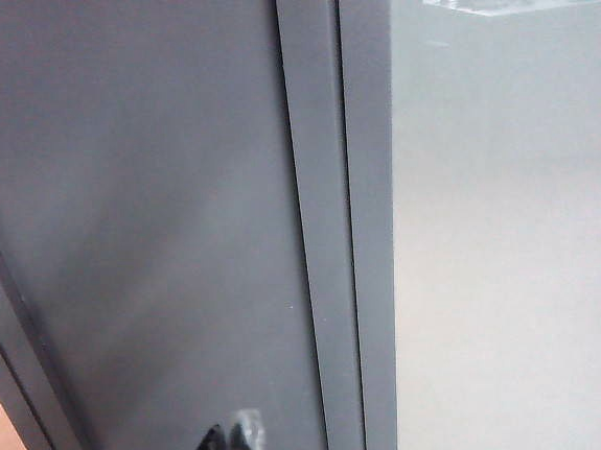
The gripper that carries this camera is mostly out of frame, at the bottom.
the grey vertical frame post @ (336, 240) sideways correction (centimeters; positive means right): +4.4
fingers to the grey vertical frame post @ (336, 240) forward along the gripper's pointing direction (centimeters): 19.7
